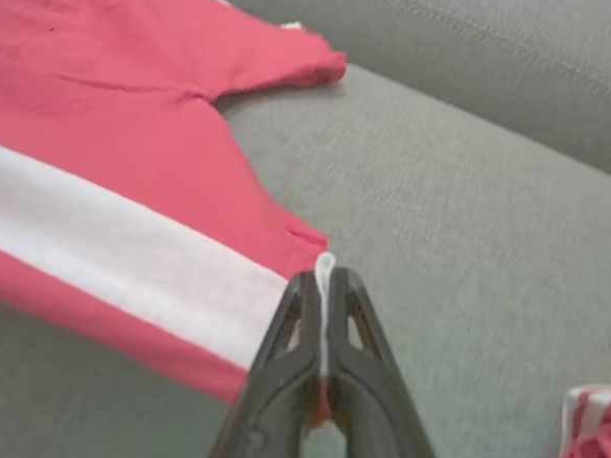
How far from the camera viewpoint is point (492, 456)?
0.185 meters

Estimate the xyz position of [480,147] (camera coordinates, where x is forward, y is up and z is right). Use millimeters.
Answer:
(301, 48, 103)

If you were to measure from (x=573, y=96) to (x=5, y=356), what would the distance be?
1.439ft

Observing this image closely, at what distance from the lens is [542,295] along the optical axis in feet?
0.762

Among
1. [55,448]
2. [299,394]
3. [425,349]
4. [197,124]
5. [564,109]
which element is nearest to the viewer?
[299,394]

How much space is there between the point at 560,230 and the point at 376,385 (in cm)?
22.6

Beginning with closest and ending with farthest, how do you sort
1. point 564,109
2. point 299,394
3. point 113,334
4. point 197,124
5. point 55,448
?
point 299,394
point 113,334
point 55,448
point 197,124
point 564,109

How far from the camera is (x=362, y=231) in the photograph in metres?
0.235

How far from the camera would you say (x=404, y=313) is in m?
0.212

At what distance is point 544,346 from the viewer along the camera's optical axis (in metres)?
0.216

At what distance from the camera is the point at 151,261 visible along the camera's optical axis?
154 millimetres

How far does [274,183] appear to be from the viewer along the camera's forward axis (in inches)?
9.61

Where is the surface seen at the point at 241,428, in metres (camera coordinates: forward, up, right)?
(0.068, -0.027, -0.009)

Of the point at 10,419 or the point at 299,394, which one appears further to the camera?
the point at 10,419

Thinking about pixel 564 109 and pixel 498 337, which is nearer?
pixel 498 337

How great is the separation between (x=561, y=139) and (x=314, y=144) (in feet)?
0.904

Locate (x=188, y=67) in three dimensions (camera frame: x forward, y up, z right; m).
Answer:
(0.269, 0.083, -0.060)

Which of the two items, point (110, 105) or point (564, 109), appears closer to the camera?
point (110, 105)

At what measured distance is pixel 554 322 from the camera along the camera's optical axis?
0.224 meters

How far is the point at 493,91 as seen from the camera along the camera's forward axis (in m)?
0.443

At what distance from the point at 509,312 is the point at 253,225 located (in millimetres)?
121

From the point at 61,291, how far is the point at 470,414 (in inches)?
5.93

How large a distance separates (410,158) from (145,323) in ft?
0.591
